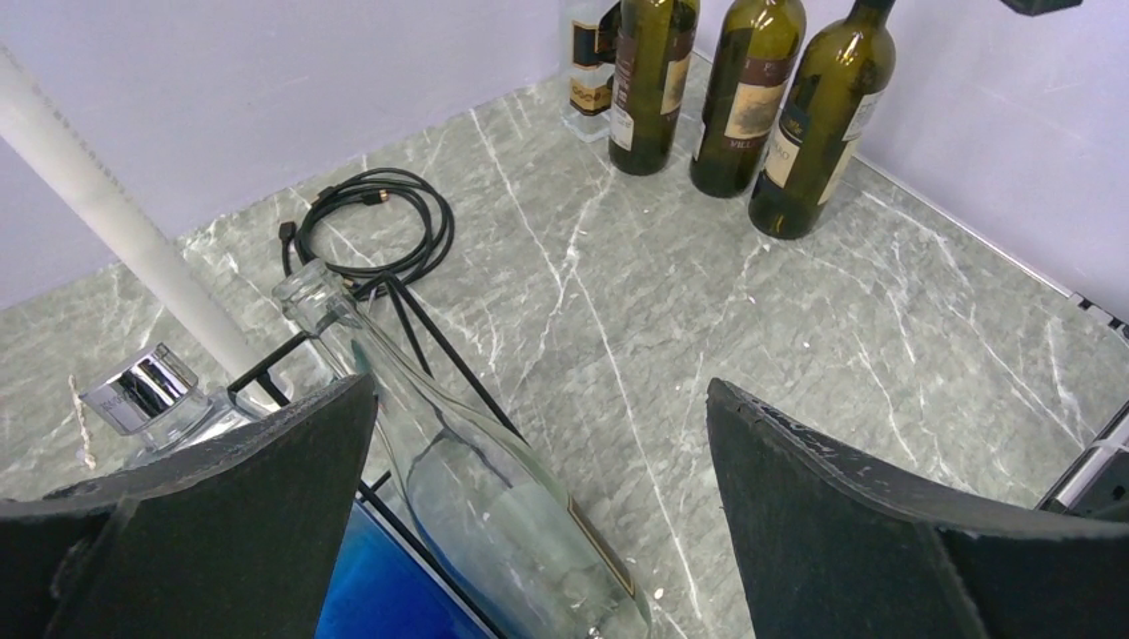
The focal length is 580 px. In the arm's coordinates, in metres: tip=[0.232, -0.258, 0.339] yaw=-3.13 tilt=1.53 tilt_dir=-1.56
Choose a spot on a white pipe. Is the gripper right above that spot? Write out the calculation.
White pipe: pixel (36, 129)
Where the gripper would land: (539, 586)
Error right in the image ≈ -0.221 m
Error up in the image ≈ 0.135 m
Image right, in the arm's axes = (cos(yaw), sin(yaw)) = (cos(-3.13), sin(-3.13)) = (-1.000, -0.012)
Image up, in the arm's axes = (-sin(yaw), cos(yaw)) = (0.012, -1.000)
Move = error right × image right + error up × image up = -0.221 × (-1.000, -0.012) + 0.135 × (0.012, -1.000) = (0.223, -0.132) m
Target = tip + move = (0.232, -0.258) + (0.223, -0.132) = (0.455, -0.390) m
Length of the move = √(0.223² + (-0.132)²) = 0.259 m
Lined up (within 0.02 m)? 0.259 ≥ 0.02, so no
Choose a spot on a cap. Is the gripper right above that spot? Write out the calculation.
Cap: pixel (147, 385)
Where the gripper would land: (539, 586)
Error right in the image ≈ -0.154 m
Error up in the image ≈ 0.036 m
Image right, in the arm's axes = (cos(yaw), sin(yaw)) = (cos(-3.13), sin(-3.13)) = (-1.000, -0.012)
Image up, in the arm's axes = (-sin(yaw), cos(yaw)) = (0.012, -1.000)
Move = error right × image right + error up × image up = -0.154 × (-1.000, -0.012) + 0.036 × (0.012, -1.000) = (0.154, -0.034) m
Target = tip + move = (0.232, -0.258) + (0.154, -0.034) = (0.386, -0.292) m
Length of the move = √(0.154² + (-0.034)²) = 0.158 m
Lined up (within 0.02 m)? 0.158 ≥ 0.02, so no
